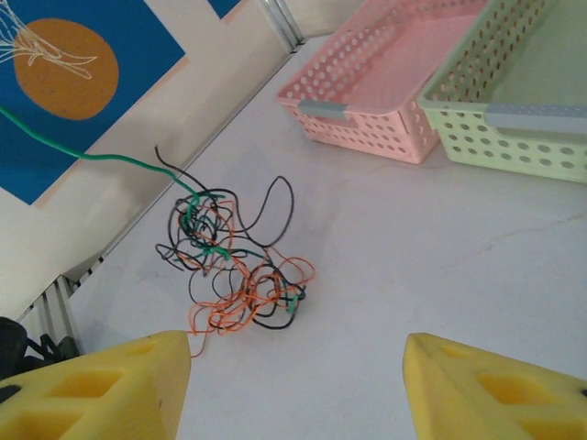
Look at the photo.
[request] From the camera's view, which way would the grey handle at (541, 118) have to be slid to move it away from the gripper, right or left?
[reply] Right.
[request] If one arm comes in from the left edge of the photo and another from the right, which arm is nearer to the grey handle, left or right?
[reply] Right.
